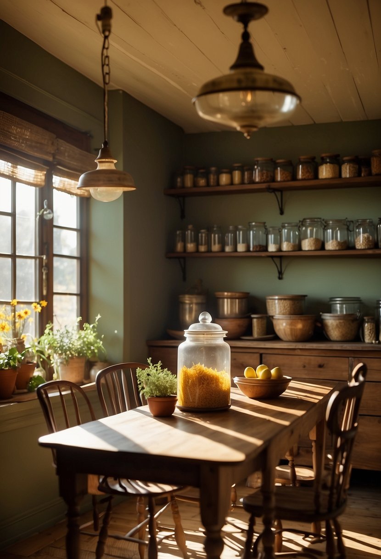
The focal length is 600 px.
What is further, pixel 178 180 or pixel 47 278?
pixel 178 180

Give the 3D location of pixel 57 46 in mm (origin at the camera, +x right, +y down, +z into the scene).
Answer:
(-761, -1330, 3410)

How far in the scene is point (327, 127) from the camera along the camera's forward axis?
4.71 metres

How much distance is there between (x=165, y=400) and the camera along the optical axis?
2443 mm

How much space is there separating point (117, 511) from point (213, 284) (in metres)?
2.01

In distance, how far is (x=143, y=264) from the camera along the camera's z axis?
438cm

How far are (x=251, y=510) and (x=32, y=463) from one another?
1443mm

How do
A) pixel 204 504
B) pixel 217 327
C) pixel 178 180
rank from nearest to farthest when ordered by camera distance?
pixel 204 504, pixel 217 327, pixel 178 180

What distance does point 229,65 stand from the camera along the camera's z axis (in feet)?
11.7

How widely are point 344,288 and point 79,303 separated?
203cm

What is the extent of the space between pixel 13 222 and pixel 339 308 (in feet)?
7.80

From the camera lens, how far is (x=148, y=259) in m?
4.45

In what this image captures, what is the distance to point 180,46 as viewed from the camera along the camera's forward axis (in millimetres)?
3301

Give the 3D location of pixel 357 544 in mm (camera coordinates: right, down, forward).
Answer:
(880, 1392, 3143)

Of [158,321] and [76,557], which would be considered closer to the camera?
[76,557]

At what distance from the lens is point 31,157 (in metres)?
3.44

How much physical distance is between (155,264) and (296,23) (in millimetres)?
2139

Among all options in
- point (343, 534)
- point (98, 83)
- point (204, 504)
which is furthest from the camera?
point (98, 83)

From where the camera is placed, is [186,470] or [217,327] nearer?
[186,470]

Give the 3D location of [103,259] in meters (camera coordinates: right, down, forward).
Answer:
(-0.60, -0.14, 4.09)

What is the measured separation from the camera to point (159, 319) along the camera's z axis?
460 cm

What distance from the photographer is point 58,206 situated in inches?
150

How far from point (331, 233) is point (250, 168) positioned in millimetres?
811
